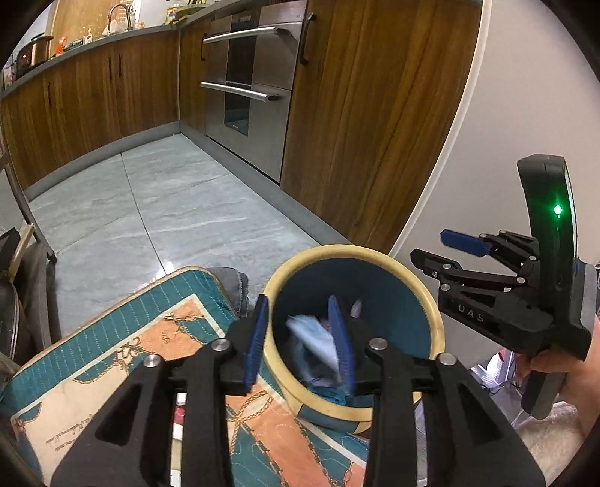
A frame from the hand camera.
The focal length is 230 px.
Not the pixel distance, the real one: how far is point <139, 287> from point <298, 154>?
0.583 m

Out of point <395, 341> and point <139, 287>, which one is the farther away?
Point <139, 287>

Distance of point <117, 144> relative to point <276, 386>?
1.549 m

